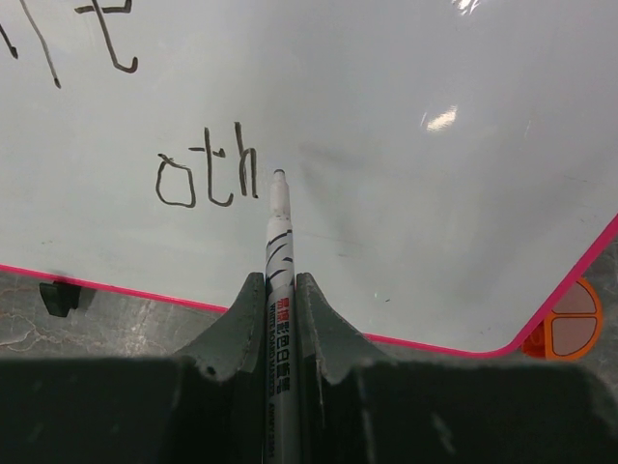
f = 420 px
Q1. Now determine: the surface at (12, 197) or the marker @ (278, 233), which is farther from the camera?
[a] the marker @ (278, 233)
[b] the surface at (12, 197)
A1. b

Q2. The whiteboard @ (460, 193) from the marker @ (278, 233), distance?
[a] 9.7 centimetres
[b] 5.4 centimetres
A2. a

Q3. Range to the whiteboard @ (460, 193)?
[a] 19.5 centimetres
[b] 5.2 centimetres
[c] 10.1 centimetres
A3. a

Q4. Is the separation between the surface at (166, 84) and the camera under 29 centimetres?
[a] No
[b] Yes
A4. b

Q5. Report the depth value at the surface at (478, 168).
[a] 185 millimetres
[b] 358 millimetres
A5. a

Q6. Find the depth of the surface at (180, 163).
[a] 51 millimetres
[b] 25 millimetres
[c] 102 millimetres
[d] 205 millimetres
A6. d

